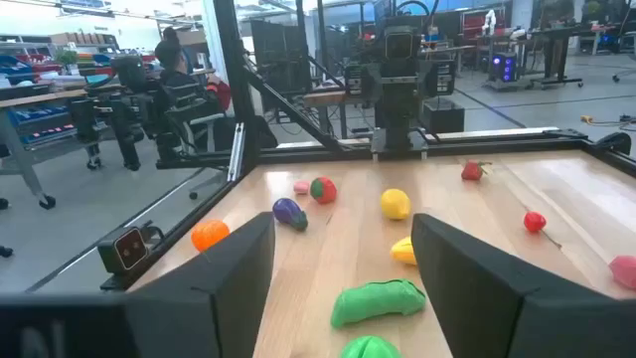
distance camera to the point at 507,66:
4.70m
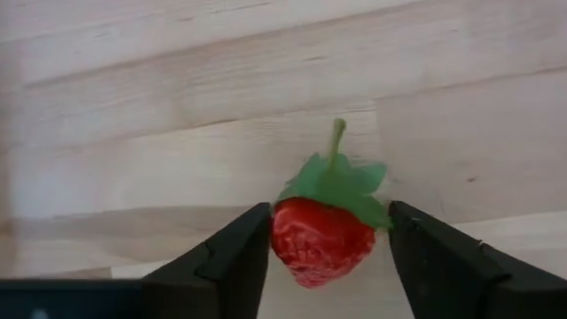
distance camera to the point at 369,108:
0.11m
